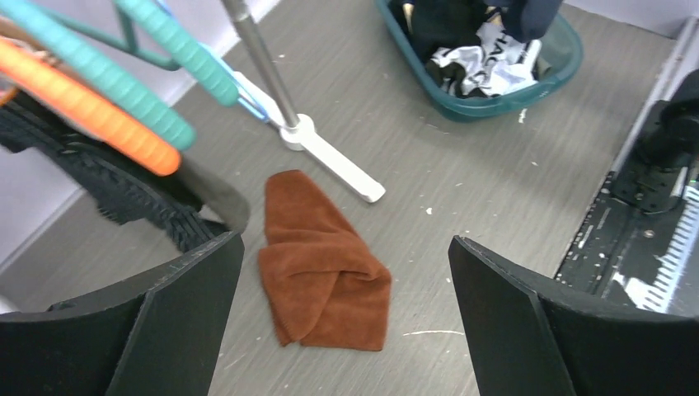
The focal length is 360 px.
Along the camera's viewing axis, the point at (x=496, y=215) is 53 cm out.
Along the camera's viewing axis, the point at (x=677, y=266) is 48 cm out.
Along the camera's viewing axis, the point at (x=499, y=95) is 53 cm out.
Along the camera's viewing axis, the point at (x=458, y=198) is 55 cm out.
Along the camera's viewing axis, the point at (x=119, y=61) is 58 cm out.
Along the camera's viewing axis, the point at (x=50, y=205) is 61 cm out.
